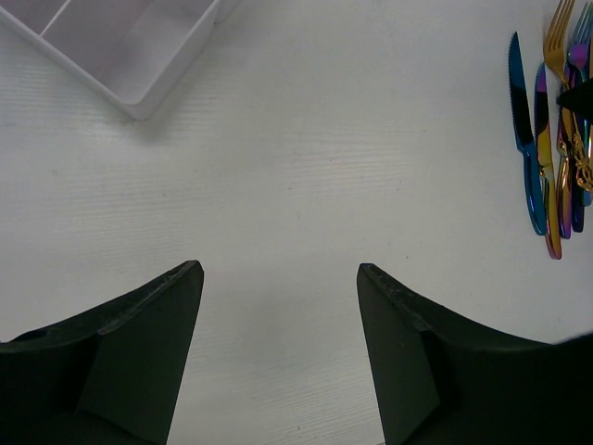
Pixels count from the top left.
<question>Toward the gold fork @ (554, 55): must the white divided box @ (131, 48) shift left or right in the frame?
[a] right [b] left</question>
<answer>[a] right</answer>
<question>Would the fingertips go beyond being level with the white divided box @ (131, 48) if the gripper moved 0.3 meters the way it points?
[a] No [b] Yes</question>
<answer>[b] Yes</answer>
